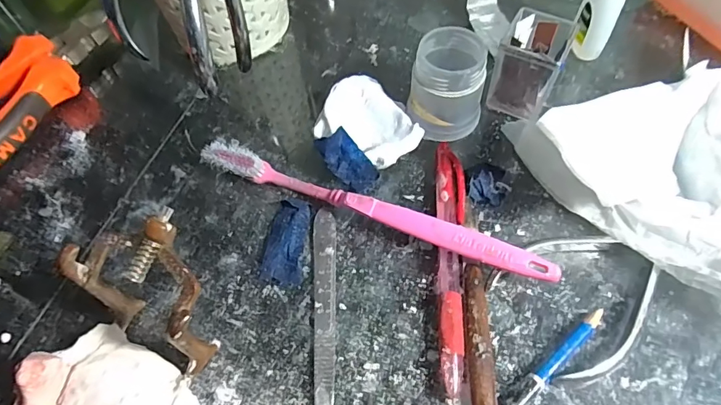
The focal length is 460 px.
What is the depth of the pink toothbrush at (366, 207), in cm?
24.4
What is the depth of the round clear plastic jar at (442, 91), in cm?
26.7
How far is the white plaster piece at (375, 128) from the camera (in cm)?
27.2
